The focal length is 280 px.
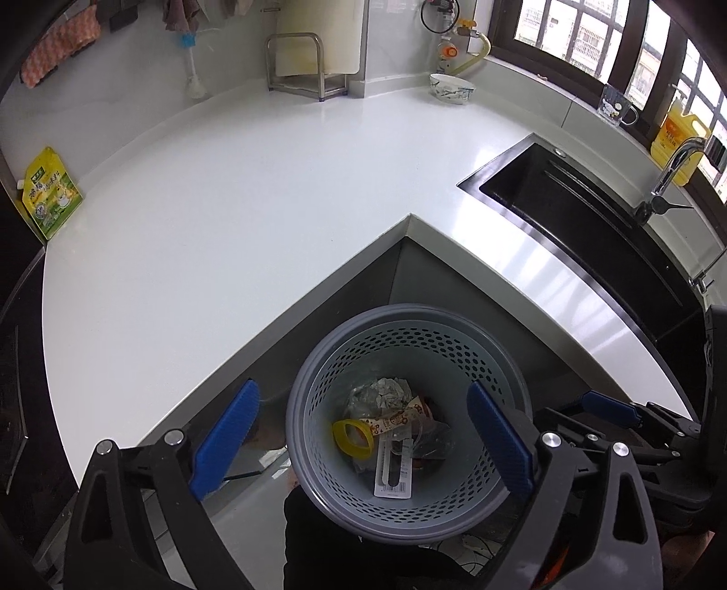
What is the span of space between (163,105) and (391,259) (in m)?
0.618

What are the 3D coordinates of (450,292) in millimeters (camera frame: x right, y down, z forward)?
(117, -17, 362)

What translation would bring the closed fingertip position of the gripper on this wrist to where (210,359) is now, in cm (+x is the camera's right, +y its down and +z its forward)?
(-12.7, 1.1, 7.2)

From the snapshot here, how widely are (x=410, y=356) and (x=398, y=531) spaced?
255 millimetres

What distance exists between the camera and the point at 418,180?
33.2 cm

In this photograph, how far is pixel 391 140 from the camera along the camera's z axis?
1.274 ft

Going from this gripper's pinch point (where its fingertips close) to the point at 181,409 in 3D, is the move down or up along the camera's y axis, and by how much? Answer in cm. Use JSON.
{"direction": "down", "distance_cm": 5.3}

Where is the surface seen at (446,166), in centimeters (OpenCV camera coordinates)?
(12.1, -20.1, 35.8)

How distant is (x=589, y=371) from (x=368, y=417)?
347mm

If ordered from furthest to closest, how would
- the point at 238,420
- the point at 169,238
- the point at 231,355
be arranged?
the point at 169,238 > the point at 231,355 > the point at 238,420

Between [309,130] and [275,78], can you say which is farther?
[275,78]

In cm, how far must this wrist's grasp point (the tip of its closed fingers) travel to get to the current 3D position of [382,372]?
34.1

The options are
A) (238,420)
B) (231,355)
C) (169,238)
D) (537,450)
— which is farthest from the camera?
(169,238)

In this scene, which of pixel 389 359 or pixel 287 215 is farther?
pixel 389 359

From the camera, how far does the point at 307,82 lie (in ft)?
1.608

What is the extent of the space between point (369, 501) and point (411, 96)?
31.19 inches

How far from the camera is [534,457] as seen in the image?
6.3cm

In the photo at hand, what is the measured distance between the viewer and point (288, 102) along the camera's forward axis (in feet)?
1.579

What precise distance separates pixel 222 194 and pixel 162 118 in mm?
399

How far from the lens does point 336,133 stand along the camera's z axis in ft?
1.292

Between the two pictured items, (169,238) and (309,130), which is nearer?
(169,238)

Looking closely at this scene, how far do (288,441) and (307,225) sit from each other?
22.0cm

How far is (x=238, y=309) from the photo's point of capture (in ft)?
0.745

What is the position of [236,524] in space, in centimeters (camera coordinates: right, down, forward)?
(-45.7, 79.0, 68.6)

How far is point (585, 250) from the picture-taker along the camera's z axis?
1.744 ft

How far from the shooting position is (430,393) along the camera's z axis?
474 millimetres

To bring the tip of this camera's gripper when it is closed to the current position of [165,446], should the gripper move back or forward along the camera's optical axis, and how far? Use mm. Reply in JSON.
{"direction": "back", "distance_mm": 70}
